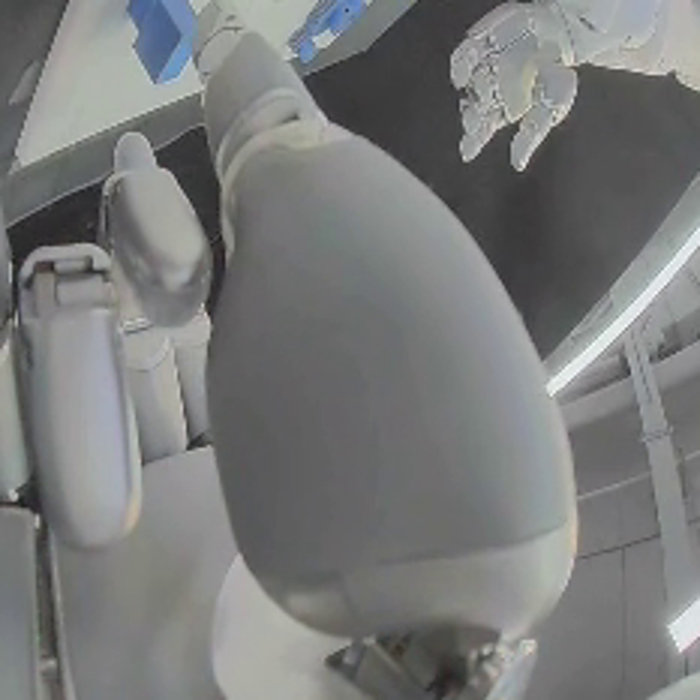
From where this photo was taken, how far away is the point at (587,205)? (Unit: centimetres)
126 cm
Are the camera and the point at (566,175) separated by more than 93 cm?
Yes
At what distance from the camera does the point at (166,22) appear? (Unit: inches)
4 in
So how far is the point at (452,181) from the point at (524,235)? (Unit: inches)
12 in
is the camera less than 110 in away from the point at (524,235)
Yes
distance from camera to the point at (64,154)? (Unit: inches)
7 in
